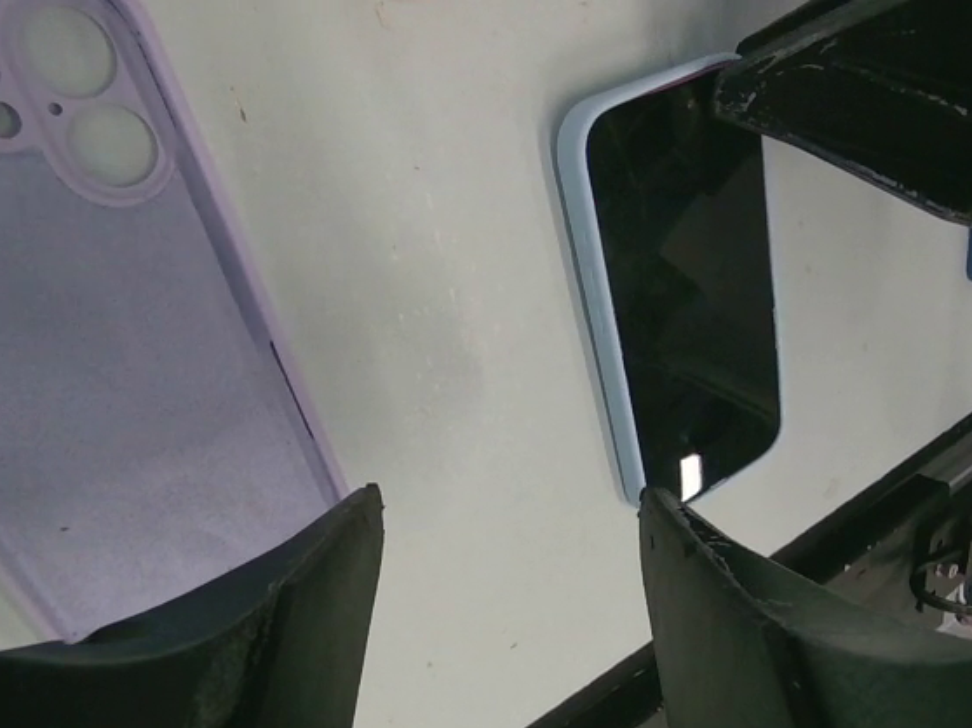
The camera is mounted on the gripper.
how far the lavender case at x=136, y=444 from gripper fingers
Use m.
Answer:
About 0.089 m.
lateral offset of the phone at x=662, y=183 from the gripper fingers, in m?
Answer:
Right 0.047 m.
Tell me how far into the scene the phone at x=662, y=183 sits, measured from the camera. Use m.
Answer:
About 0.207 m.
